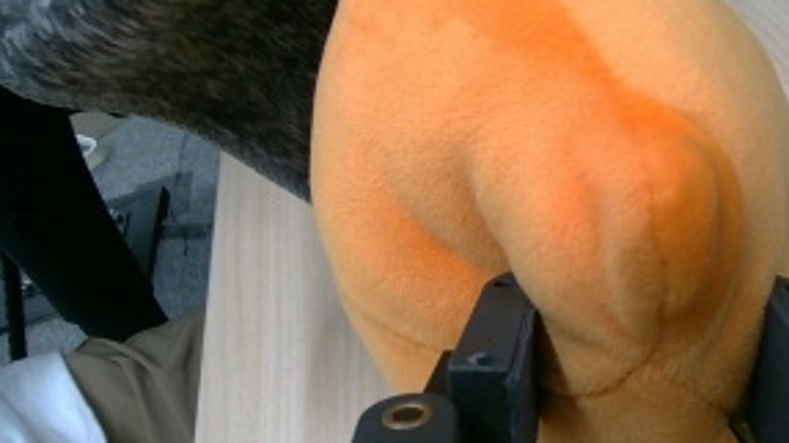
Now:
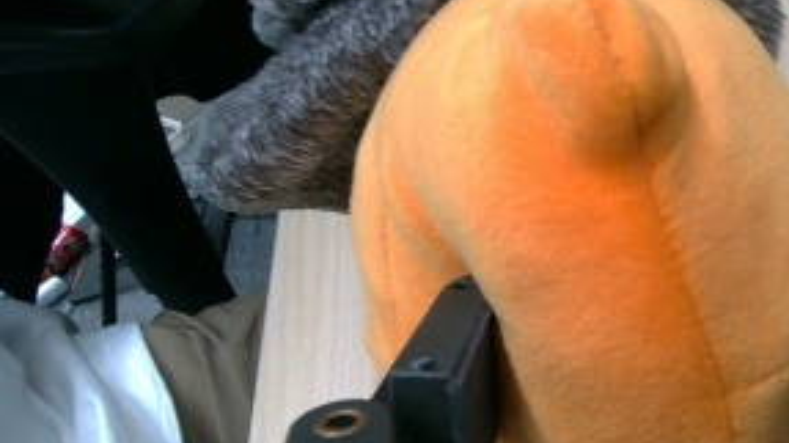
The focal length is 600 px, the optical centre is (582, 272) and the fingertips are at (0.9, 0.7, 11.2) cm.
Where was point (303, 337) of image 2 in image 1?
[245, 356]
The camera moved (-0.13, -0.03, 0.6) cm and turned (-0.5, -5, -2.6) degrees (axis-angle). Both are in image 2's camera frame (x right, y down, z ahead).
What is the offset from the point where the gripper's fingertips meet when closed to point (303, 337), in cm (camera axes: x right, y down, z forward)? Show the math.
Match in image 1: (245, 356)
Lens distortion: small
With the camera's turn undone = (245, 356) rotated by (0.5, 5, 2.6) degrees = (308, 334)
Disparity in x = 308 - 303 = 5 px, too small to triangulate
Depth ≈ 21.9 cm
Right of the camera = (x - centre x) * depth / focal length = (303 - 582) * 21.9 / 600 = -10.2 cm
Down from the camera = (y - centre y) * depth / focal length = (337 - 272) * 21.9 / 600 = 2.4 cm
From the fingertips = (right, down, depth) - fingertips = (-10.2, 2.4, 21.9) - (0.9, 0.7, 11.2) = (-11.1, 1.7, 10.7) cm
Would the fingertips close on that exact spot? no
